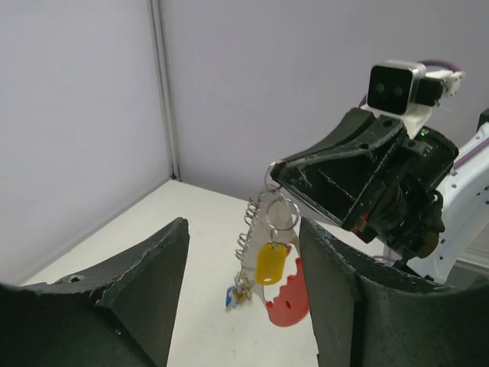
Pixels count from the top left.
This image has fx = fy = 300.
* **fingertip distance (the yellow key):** 7.4 cm
